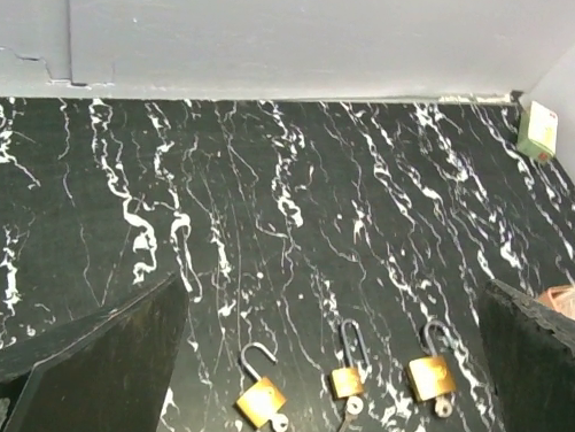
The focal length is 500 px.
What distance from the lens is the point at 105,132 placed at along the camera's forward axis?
576mm

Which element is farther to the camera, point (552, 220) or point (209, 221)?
point (552, 220)

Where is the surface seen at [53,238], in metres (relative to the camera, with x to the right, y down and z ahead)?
(-0.219, 0.021, 0.488)

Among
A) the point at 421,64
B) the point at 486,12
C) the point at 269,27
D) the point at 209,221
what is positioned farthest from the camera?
the point at 421,64

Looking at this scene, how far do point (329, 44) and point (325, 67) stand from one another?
0.038 meters

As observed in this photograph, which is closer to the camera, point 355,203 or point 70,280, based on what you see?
point 70,280

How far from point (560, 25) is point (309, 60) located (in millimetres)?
445

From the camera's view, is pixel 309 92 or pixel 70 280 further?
pixel 309 92

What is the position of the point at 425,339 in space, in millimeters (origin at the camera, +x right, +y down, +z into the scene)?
(155, 139, 543)

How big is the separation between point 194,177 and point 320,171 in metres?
0.162

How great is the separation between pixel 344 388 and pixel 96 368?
41.1 cm

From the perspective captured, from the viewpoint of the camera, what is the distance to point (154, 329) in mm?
128

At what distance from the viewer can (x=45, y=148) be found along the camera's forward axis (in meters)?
0.543

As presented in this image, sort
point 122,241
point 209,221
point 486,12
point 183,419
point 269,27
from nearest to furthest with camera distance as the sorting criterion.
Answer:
1. point 183,419
2. point 122,241
3. point 209,221
4. point 269,27
5. point 486,12

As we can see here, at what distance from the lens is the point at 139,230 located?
52.0 cm

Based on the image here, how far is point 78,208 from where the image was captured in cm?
51.4

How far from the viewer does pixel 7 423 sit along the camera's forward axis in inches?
2.88

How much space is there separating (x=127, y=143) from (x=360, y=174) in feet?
0.953

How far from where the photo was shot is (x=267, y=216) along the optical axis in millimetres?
577

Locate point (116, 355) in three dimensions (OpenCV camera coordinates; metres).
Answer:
(-0.035, 0.029, 0.106)

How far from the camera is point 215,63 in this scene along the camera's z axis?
63.9 cm

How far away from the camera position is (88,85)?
0.604m

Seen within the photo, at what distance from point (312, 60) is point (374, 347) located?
39.4 centimetres
